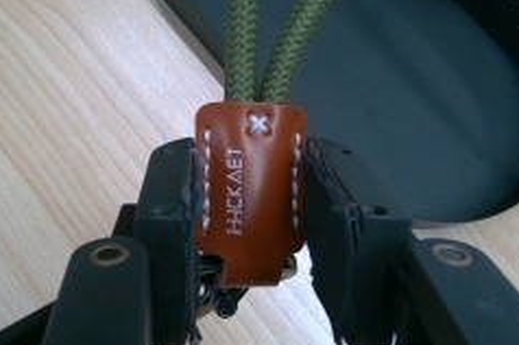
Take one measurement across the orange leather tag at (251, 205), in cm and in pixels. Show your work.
Physical size ≈ 3.7 cm
Edges: (251, 103), (251, 284)
Size in the image = 284 - 103 = 181 px
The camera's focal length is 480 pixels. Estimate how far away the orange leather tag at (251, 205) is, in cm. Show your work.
Distance from the camera = focal length × physical size / size in the image = 480 × 3.7 / 181 = 9.8 cm
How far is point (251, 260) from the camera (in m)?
0.10
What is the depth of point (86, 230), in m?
0.25
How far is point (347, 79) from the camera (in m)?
0.28
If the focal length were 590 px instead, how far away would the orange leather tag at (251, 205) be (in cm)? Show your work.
Distance from the camera = focal length × physical size / size in the image = 590 × 3.7 / 181 = 12.1 cm
